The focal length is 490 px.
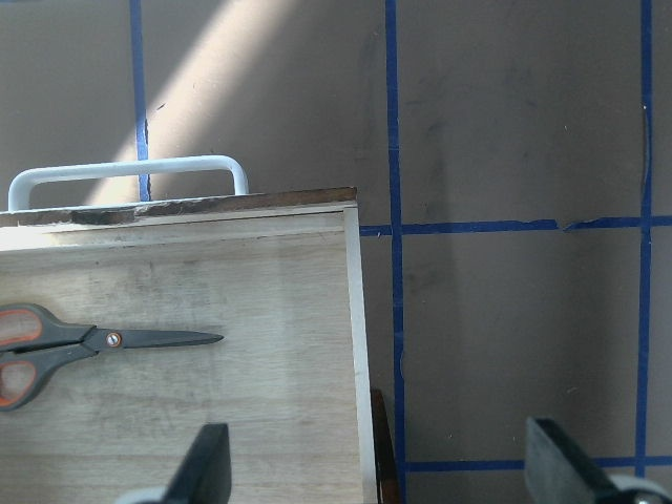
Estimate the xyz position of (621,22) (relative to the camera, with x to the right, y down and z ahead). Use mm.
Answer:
(260, -212, 444)

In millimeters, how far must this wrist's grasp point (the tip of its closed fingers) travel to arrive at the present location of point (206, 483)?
60

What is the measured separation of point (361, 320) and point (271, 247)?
3.58 inches

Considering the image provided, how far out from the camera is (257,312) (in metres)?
0.361

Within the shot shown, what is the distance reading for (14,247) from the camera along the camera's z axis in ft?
1.081

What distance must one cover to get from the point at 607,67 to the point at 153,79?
16.68 inches

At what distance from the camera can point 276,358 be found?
1.176 feet

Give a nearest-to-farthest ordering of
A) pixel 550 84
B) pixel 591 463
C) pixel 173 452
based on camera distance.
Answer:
pixel 591 463, pixel 173 452, pixel 550 84

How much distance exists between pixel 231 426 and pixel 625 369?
374mm

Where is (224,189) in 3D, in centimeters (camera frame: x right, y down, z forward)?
(-10.9, -6.2, 46.8)

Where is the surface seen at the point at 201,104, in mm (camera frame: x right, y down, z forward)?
(-129, -142, 463)

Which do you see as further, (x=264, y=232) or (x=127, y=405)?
(x=127, y=405)

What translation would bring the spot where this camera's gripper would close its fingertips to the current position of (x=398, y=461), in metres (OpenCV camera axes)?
(0.049, 0.149, 0.324)

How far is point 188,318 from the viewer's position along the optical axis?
1.191ft

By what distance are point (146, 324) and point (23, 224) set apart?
108 millimetres

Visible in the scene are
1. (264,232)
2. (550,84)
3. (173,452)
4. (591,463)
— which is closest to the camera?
(591,463)

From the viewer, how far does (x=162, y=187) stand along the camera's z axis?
0.470 meters

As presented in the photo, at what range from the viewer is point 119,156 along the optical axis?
46.9cm

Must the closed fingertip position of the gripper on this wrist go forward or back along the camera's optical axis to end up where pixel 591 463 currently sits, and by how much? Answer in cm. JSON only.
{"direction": "back", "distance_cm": 4.3}

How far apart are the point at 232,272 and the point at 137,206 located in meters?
0.083

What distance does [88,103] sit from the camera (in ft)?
1.528

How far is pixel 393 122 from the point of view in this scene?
0.458m

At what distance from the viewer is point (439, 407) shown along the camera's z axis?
1.571 feet

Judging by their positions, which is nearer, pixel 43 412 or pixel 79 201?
pixel 43 412

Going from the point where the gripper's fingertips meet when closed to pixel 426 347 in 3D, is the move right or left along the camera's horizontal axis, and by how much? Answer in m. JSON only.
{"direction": "right", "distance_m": 0.075}

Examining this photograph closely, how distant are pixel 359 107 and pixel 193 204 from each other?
0.722ft

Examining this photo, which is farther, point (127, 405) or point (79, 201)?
point (79, 201)
